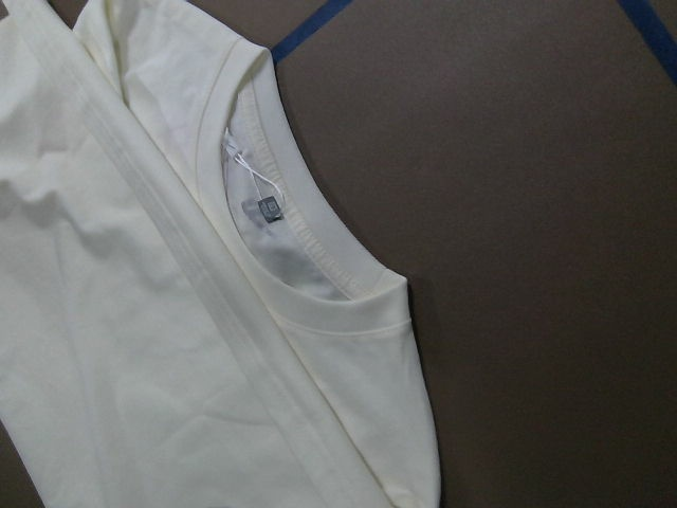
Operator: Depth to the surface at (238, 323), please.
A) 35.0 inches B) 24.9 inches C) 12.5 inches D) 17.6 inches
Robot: C
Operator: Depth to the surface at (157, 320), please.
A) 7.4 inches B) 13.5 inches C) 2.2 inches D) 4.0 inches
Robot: B
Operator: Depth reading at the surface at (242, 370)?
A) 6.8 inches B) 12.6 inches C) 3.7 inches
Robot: B
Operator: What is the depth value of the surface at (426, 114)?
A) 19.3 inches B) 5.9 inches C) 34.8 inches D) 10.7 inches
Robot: D
